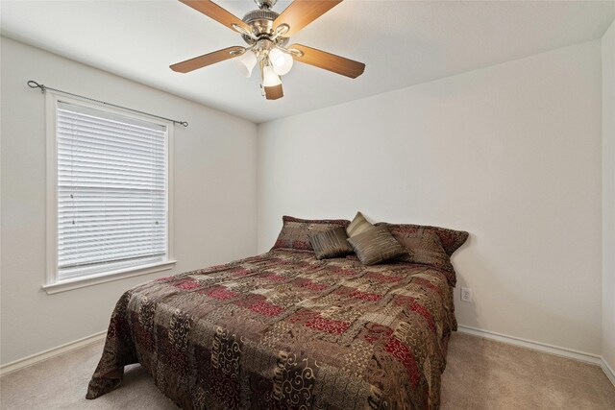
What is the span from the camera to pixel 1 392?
5.46ft

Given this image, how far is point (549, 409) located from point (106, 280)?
3394mm

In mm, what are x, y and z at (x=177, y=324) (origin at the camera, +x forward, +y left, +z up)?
(1368, 681, -624)

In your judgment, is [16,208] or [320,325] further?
[16,208]

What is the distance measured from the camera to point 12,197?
75.3 inches

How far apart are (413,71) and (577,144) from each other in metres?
1.39

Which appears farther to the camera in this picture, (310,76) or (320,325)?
(310,76)

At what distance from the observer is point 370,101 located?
2949 mm

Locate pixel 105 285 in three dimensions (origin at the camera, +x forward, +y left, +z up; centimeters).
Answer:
(240, 185, -74)

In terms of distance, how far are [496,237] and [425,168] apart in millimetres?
872

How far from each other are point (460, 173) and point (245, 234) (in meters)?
2.80

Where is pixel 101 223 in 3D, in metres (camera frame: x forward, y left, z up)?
(2.39, 1.89, -0.17)

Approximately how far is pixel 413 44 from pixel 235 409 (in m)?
2.54

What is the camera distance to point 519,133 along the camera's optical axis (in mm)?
2193

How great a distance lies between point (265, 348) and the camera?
1.06 metres

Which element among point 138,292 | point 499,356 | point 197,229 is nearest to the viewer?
point 138,292

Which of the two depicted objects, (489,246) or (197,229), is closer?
(489,246)

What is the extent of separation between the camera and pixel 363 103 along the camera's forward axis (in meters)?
3.00

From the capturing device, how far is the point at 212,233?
335 cm

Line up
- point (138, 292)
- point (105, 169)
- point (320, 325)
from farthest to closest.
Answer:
point (105, 169) → point (138, 292) → point (320, 325)

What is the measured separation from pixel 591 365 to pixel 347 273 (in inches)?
74.1

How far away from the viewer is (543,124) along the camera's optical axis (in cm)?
211

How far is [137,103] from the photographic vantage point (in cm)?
261
